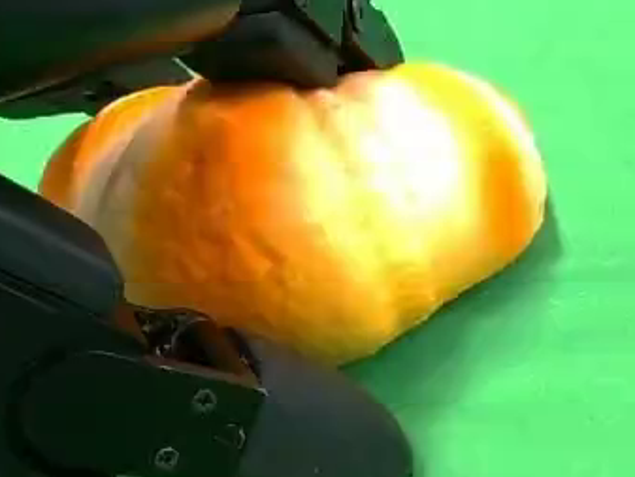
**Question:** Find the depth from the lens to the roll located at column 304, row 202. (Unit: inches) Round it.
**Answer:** 5in

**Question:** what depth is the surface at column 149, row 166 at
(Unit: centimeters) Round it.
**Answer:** 12cm

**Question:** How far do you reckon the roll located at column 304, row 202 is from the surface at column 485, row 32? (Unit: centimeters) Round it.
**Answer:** 18cm

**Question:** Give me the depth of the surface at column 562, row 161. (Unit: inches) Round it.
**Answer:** 8in

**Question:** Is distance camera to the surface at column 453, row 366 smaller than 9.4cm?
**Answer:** Nope

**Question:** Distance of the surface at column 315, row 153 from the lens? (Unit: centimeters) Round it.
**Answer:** 12cm

